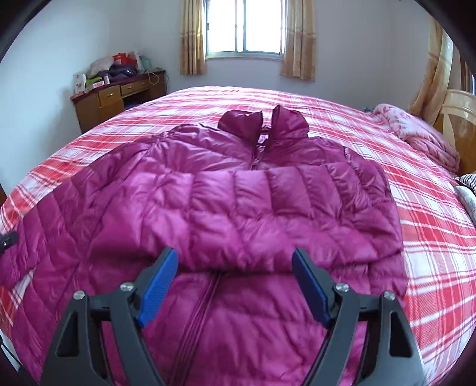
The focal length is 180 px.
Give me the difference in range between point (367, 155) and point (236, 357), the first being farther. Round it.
10 in.
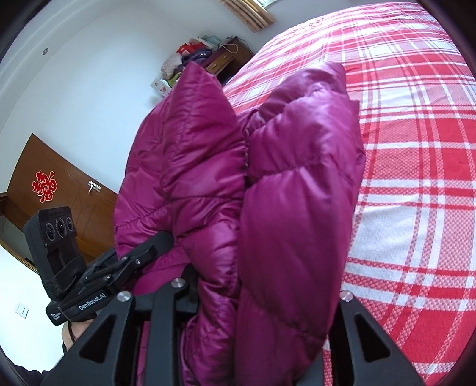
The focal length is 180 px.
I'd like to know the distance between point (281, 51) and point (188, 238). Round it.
27 in.
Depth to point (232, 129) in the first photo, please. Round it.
13 in.
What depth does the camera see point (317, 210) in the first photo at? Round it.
7 in.
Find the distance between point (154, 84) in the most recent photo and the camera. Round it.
64 in.
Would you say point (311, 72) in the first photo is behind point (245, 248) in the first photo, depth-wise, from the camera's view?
Yes.
